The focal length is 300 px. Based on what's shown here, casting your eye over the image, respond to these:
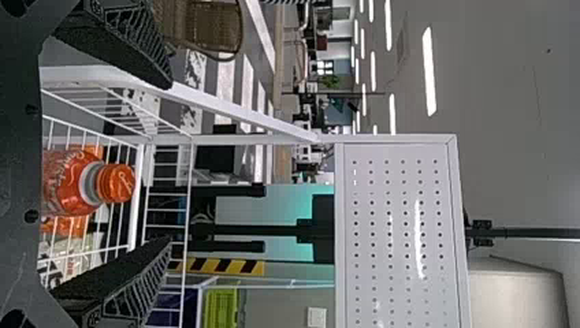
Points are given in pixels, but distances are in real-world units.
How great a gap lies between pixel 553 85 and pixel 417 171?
2.356 meters

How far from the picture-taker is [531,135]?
2208 millimetres

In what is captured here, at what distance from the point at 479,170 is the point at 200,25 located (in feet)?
8.916

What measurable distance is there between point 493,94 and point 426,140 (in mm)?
2835

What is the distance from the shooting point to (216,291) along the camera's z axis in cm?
173.9

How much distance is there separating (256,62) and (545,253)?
4.584 m

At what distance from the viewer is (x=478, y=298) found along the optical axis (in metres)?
1.847

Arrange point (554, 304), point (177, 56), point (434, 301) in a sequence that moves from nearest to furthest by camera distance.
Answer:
point (434, 301) < point (554, 304) < point (177, 56)

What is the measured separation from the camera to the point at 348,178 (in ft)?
1.539

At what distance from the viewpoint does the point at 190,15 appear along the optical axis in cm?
176.3

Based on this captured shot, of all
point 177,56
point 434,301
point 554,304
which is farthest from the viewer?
point 177,56

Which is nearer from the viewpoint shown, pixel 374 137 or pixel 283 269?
pixel 374 137

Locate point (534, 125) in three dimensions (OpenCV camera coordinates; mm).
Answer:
(1821, -282, 2188)

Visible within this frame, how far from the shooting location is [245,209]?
2109 mm

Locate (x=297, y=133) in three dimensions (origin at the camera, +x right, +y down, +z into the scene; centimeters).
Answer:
(1.1, -4.5, 44.8)

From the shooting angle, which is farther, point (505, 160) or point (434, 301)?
point (505, 160)

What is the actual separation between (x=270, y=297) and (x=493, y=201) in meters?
2.065

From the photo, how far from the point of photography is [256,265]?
2019 mm

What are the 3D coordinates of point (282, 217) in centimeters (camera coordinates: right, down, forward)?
(-5.3, 38.2, 205.3)

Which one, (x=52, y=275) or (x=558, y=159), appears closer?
(x=52, y=275)

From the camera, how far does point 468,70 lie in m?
3.146

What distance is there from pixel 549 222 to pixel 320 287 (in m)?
1.607

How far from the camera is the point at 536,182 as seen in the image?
83.09 inches
